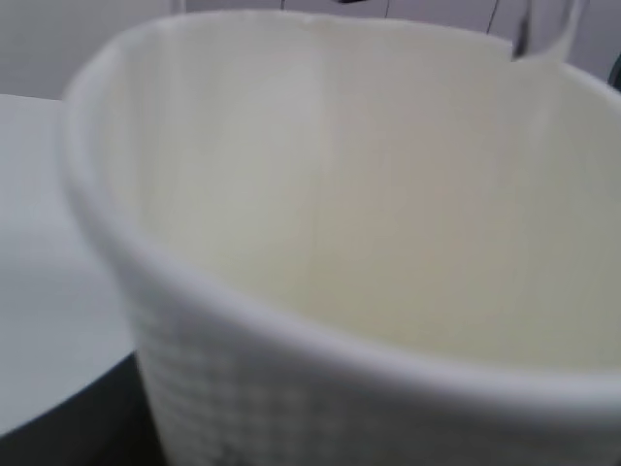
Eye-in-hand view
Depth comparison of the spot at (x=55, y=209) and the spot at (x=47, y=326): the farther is the spot at (x=55, y=209).
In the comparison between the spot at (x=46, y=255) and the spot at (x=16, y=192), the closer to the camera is the spot at (x=46, y=255).
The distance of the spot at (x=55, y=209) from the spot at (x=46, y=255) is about 56 millimeters.
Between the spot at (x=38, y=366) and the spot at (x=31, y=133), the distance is 277 millimeters.
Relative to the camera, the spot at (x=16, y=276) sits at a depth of 290 millimeters.
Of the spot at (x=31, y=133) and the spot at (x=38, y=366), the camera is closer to the spot at (x=38, y=366).
